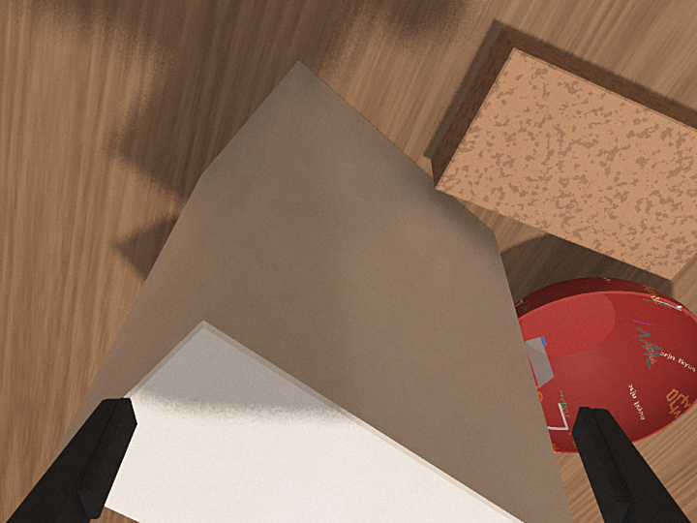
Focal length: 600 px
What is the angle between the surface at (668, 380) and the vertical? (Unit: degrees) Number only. 30
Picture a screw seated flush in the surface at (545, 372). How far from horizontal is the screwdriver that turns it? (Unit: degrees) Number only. 48
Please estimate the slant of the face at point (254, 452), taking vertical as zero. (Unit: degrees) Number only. 90
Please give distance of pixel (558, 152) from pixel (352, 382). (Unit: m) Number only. 0.134
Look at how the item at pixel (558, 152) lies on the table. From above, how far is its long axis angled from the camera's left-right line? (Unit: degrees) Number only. 22
